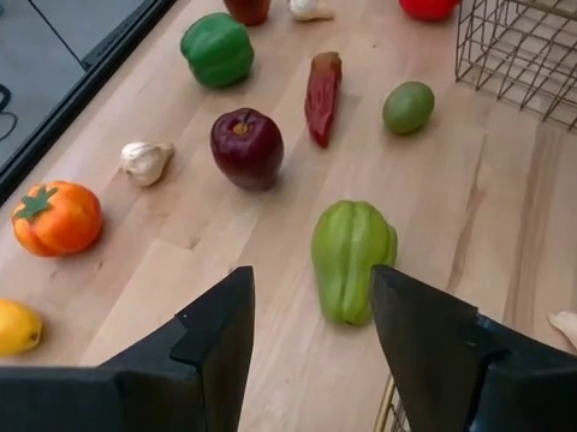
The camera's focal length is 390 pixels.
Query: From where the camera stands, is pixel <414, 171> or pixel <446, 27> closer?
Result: pixel <414, 171>
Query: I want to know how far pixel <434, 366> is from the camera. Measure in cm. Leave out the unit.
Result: 7
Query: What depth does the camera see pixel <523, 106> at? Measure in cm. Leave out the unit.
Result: 44
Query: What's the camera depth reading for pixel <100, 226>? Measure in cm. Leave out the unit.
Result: 40
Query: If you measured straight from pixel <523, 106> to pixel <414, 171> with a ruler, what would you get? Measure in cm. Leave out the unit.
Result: 15
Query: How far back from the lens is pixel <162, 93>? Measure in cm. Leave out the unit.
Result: 52
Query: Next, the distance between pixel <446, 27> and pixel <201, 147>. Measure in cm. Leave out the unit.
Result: 36
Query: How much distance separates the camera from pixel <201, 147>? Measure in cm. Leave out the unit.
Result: 46
